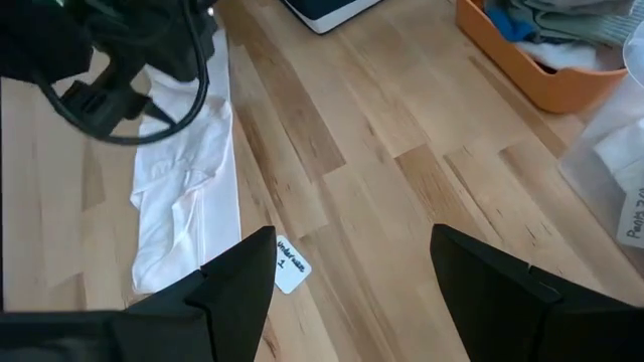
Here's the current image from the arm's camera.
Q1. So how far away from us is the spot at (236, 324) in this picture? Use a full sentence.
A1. The estimated depth of the spot at (236, 324) from the camera is 7.0cm.

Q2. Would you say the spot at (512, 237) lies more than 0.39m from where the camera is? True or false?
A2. false

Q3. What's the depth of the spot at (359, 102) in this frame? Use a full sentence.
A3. In camera coordinates, the spot at (359, 102) has a depth of 37.4cm.

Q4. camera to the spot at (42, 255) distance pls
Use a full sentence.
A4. From the lens, the spot at (42, 255) is about 36.9cm away.

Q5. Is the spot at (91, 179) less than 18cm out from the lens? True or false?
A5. false

